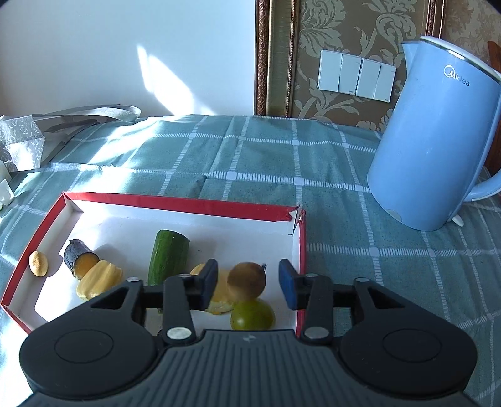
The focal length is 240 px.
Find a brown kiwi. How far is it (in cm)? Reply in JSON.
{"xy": [246, 281], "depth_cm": 12.9}
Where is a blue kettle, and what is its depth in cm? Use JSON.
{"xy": [434, 147], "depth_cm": 19.3}
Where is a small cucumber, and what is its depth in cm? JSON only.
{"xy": [169, 256], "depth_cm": 19.5}
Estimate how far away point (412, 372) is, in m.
0.034
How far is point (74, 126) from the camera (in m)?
0.455
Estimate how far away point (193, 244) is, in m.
0.234
